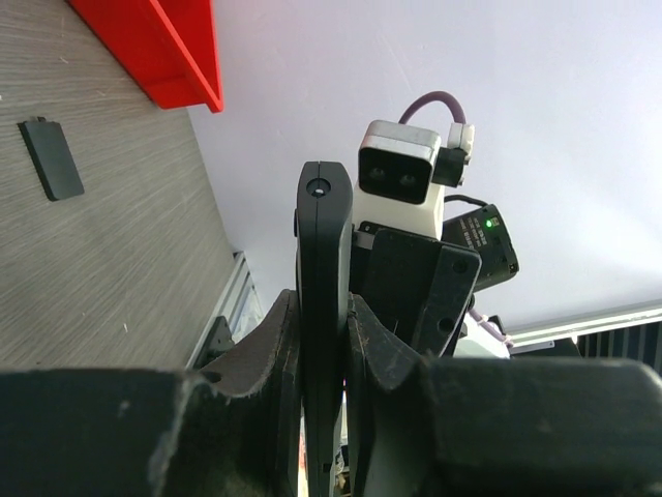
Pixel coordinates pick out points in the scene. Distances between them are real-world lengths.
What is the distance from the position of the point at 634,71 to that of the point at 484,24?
0.878 ft

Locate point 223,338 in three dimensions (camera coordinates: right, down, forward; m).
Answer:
(-0.149, 0.120, 0.558)

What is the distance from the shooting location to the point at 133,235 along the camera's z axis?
0.396 m

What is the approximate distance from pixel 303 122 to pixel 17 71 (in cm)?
44.6

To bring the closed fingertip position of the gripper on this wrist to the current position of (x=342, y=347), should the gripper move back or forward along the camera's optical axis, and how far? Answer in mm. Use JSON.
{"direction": "back", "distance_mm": 42}

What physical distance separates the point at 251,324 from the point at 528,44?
66.1 cm

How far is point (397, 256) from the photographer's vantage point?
0.775 feet

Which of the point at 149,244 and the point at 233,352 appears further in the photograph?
the point at 149,244

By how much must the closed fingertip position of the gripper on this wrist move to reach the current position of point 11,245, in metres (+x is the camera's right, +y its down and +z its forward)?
(-0.197, -0.021, 0.102)

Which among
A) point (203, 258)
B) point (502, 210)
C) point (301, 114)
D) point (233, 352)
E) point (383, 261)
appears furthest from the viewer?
point (502, 210)

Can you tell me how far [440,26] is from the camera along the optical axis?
0.635 metres

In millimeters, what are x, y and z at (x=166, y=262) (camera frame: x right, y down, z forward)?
(-186, 13, 453)

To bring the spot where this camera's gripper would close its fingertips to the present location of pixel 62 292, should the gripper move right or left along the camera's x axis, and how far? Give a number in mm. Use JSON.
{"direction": "left", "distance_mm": 189}

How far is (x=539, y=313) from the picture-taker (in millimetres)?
842

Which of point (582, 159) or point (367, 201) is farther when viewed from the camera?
point (582, 159)

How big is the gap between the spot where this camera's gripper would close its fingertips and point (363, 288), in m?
0.096

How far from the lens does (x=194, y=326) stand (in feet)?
1.631

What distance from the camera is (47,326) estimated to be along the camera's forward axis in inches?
10.49

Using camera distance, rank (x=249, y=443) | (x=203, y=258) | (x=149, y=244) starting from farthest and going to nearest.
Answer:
(x=203, y=258)
(x=149, y=244)
(x=249, y=443)

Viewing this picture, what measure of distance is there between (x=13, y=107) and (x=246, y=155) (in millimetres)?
436

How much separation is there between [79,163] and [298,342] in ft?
1.060

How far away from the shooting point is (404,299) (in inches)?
9.35

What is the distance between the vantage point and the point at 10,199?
0.844 feet

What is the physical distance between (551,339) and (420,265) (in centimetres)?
76.0

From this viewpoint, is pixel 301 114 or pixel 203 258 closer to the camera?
pixel 203 258

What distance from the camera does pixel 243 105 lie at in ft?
2.192

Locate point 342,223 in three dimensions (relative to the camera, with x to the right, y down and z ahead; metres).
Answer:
(0.003, -0.006, 0.095)
